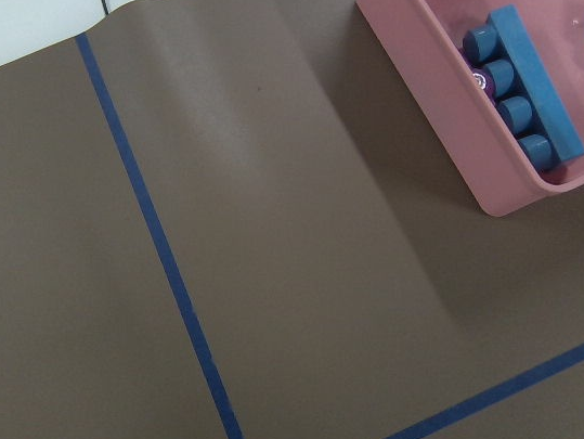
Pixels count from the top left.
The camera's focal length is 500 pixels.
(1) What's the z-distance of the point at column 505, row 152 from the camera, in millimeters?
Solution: approx. 301 mm
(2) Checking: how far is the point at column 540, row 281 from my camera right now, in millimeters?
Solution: approx. 370 mm
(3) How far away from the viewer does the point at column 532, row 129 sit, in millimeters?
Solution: approx. 376 mm
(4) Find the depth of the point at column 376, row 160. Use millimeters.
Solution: approx. 396 mm
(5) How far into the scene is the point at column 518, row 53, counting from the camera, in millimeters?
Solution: approx. 377 mm
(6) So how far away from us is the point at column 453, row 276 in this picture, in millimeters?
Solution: approx. 373 mm
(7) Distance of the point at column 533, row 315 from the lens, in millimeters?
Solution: approx. 364 mm
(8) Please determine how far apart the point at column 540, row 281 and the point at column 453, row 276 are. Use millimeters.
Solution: approx. 62 mm
